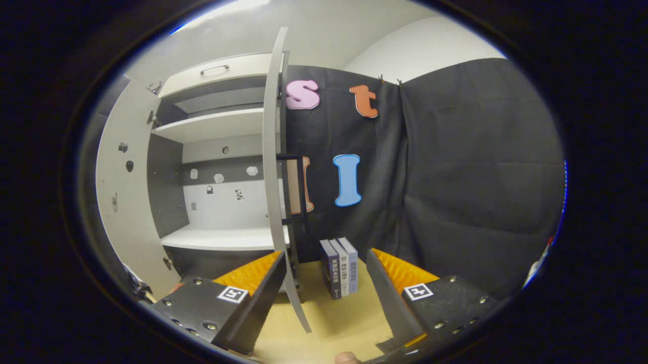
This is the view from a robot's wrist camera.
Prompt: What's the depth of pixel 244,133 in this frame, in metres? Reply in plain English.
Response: Pixel 244,133 is at a depth of 0.599 metres.

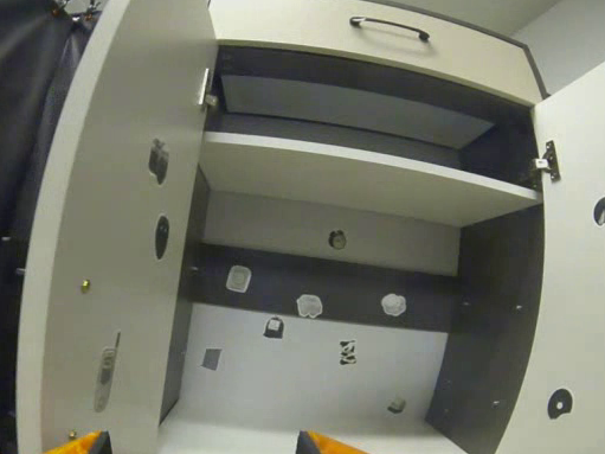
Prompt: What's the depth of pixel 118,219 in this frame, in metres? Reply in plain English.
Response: Pixel 118,219 is at a depth of 0.201 metres.

